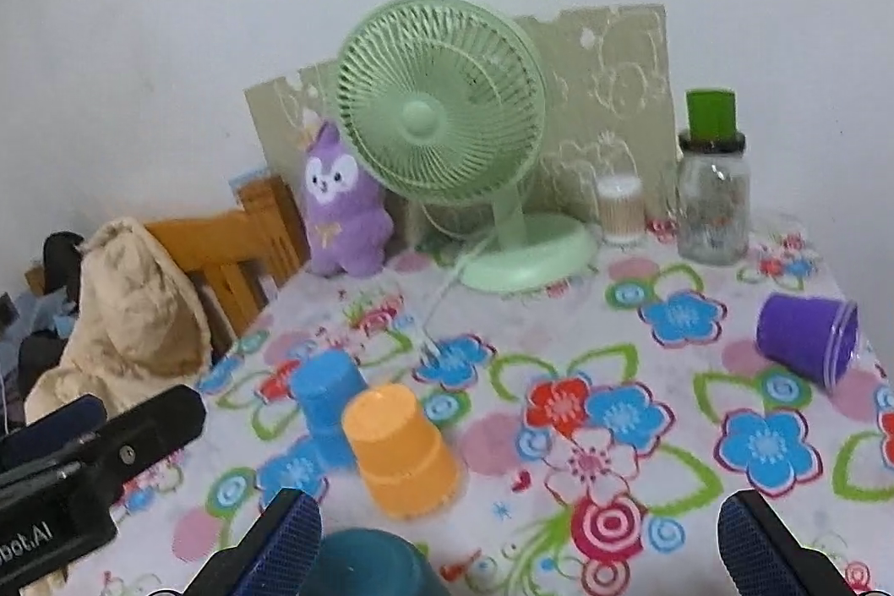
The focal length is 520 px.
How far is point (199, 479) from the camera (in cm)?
41.4
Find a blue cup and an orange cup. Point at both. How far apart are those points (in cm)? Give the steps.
Blue cup: pixel (374, 594), depth ≈ 18.9 cm
Orange cup: pixel (406, 465), depth ≈ 32.3 cm
Gap in the image plane ≈ 2.9 cm
Depth gap = 32.3 - 18.9 = 13.4 cm
Total distance = √(gap in the image plane² + depth gap²) = √(2.9² + 13.4²) = 13.7 cm
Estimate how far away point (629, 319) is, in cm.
49.5
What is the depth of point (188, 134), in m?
0.692
